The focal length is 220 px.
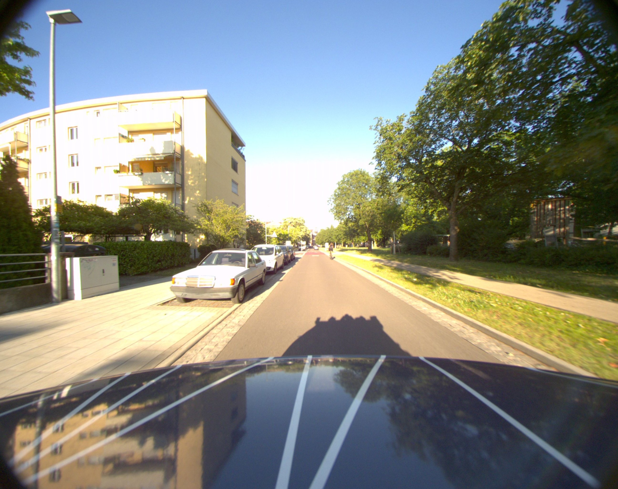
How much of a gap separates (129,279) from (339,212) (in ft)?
86.0

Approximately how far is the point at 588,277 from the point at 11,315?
1628cm

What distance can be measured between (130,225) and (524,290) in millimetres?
15766

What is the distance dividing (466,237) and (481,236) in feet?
4.34

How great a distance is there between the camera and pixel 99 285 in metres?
6.13

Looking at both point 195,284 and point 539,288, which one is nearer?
point 195,284

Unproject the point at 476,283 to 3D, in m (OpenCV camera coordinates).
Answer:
(5.98, 1.33, 7.81)

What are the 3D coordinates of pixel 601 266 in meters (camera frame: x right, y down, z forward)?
(10.30, 0.70, 7.67)

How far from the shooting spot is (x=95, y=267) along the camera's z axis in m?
6.04

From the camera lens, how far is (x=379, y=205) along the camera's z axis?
1180 inches

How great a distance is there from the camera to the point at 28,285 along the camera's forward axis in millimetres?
5001

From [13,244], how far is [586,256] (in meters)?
17.8

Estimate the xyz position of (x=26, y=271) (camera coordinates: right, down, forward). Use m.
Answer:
(-6.82, 0.59, 5.21)

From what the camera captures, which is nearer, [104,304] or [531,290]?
[104,304]

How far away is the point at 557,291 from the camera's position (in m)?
6.25

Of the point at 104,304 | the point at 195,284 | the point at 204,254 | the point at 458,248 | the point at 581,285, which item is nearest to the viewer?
the point at 195,284

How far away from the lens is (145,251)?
32.8 feet

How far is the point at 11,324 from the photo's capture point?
4.36 metres

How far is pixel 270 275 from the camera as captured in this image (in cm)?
1190

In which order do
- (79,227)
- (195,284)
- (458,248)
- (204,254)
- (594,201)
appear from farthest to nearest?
(594,201), (204,254), (458,248), (79,227), (195,284)

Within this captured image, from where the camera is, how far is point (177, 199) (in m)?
20.3

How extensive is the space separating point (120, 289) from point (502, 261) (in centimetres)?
1736

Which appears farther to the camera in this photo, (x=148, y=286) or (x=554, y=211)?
(x=554, y=211)
